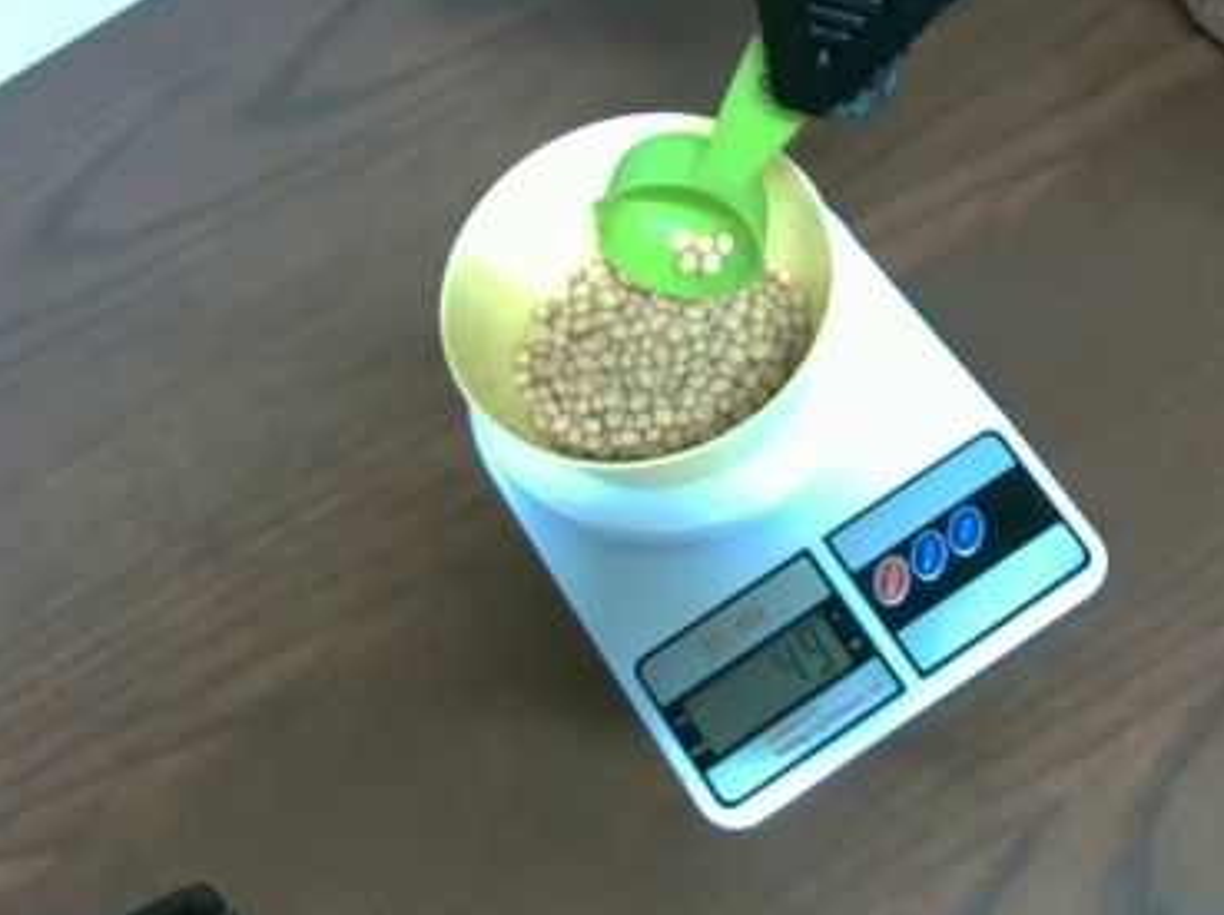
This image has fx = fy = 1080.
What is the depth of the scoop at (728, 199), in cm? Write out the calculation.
Real size ≈ 3.5 cm
Edge pixels: (670, 135), (766, 241)
Size in the image = √((766 - 670)² + (241 - 135)²) = 143 px
Depth = focal length · real size / size in the image = 1080 · 3.5 / 143 = 26.4 cm
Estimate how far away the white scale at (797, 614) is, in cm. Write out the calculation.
Real size ≈ 15.1 cm
Edge pixels: (591, 637), (981, 384)
Size in the image = √((981 - 591)² + (637 - 384)²) = 465 px
Depth = focal length · real size / size in the image = 1080 · 15.1 / 465 = 35.1 cm
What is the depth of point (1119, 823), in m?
0.327
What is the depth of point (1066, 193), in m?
0.403
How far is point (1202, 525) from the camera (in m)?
0.355
